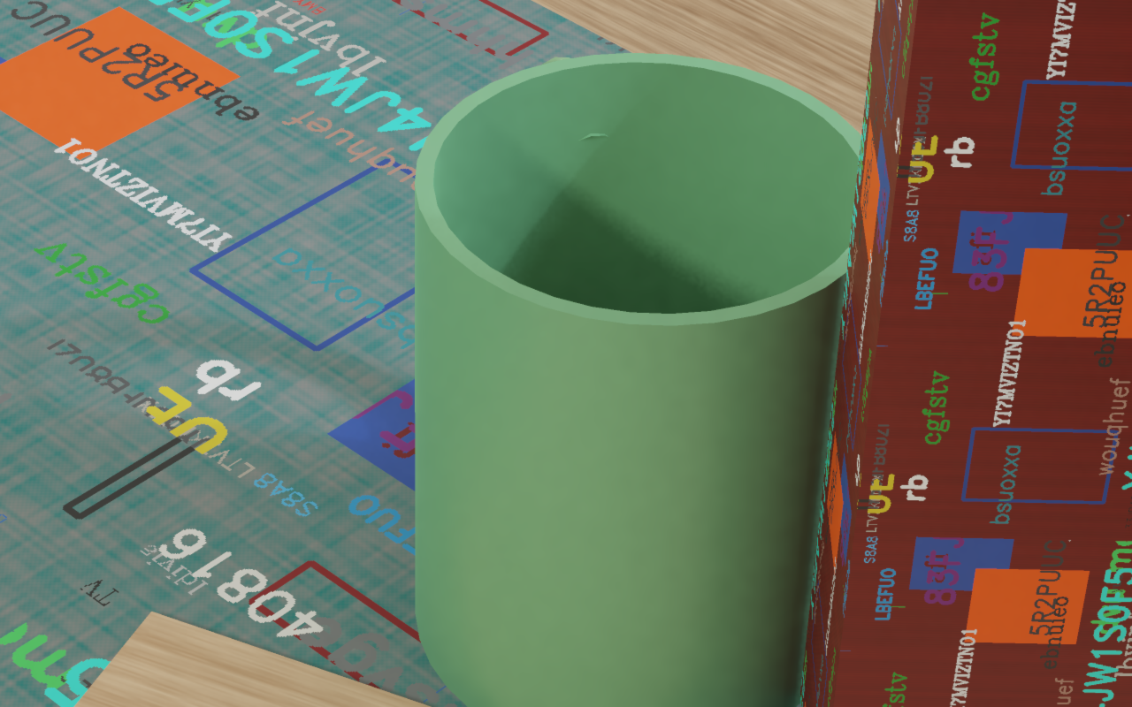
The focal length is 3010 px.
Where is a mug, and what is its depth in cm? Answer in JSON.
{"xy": [616, 429], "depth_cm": 47.6}
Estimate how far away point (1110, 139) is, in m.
0.41
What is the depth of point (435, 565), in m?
0.52
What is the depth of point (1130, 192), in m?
0.42
